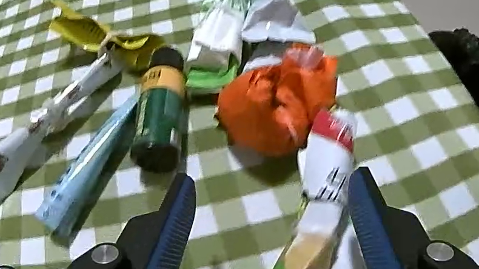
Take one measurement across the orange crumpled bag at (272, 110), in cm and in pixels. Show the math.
Physical size ≈ 5.4 cm
Edges: (227, 135), (336, 77)
Size in the image = √((336 − 227)² + (135 − 77)²) = 123 px
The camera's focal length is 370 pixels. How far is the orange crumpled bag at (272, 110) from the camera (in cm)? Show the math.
Depth = focal length × physical size ÷ size in the image = 370 × 5.4 ÷ 123 = 16.2 cm
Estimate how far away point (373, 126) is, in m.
0.179
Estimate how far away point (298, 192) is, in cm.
15.9
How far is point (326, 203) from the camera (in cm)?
12.5
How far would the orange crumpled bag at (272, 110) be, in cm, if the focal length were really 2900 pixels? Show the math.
Depth = focal length × physical size ÷ size in the image = 2900 × 5.4 ÷ 123 = 127.3 cm
